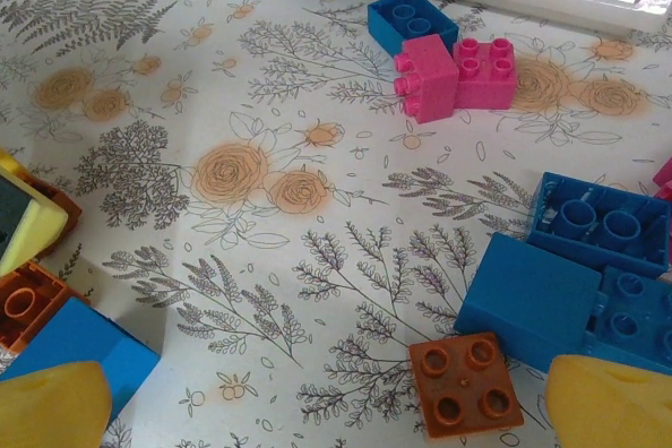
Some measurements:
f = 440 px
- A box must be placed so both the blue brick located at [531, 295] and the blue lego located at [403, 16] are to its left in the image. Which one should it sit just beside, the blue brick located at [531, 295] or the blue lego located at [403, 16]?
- the blue brick
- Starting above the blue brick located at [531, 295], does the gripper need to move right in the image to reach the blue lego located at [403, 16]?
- no
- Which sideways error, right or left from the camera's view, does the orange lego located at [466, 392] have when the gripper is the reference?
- right
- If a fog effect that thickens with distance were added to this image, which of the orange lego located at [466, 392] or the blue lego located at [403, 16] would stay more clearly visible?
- the orange lego
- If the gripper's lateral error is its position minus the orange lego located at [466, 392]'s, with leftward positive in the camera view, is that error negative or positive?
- positive
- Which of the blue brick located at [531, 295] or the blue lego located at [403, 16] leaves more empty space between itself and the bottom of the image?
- the blue lego
